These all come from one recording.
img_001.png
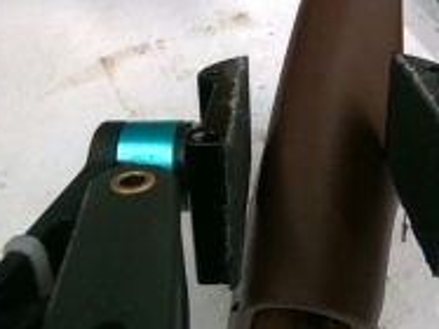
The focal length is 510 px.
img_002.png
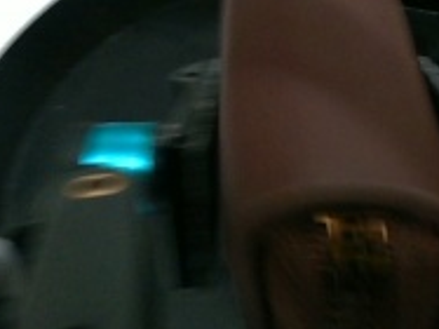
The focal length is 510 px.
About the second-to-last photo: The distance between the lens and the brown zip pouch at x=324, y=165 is 10.2 centimeters.
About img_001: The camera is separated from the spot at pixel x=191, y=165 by 8.0 centimeters.
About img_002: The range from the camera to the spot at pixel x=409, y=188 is 6.0 centimeters.
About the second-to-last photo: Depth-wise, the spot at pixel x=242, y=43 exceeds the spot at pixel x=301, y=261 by 14.7 centimeters.
